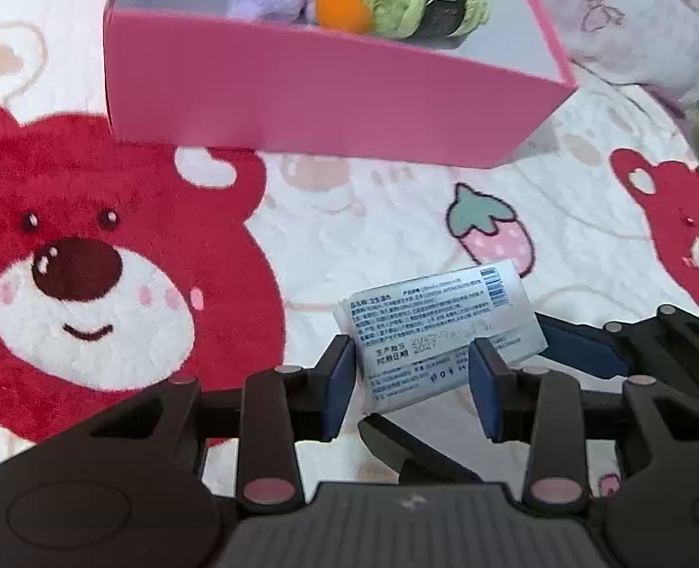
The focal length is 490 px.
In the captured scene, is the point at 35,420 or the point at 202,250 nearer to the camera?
the point at 35,420

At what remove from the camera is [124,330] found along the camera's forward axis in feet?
0.78

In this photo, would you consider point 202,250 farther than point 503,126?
No

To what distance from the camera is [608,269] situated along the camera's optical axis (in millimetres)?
365

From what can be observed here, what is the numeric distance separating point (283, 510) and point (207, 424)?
1.55 inches

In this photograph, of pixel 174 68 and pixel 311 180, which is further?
pixel 311 180

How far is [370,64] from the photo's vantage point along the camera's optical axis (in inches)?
9.46

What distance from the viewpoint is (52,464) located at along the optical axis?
0.214 feet

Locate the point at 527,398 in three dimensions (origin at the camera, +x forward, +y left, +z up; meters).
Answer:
(0.104, -0.039, -0.027)

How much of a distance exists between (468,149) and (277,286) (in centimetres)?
16.9

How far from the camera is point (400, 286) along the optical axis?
0.550 ft

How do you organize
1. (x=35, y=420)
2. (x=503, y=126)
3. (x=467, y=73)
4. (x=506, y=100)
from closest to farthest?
1. (x=35, y=420)
2. (x=467, y=73)
3. (x=506, y=100)
4. (x=503, y=126)

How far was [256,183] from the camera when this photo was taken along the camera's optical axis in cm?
30.0

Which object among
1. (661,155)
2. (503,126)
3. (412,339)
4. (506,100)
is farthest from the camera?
(661,155)

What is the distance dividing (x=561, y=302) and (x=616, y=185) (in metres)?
0.17

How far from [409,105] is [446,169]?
0.283 feet

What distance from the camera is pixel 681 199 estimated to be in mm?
440

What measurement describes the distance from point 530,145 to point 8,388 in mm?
419

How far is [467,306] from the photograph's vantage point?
0.17 metres

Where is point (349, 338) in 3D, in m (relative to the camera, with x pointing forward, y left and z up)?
(0.147, 0.000, -0.016)

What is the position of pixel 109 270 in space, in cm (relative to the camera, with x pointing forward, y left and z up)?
(24.6, 13.2, 0.5)

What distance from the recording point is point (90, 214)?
0.25m

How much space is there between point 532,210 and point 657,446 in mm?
324
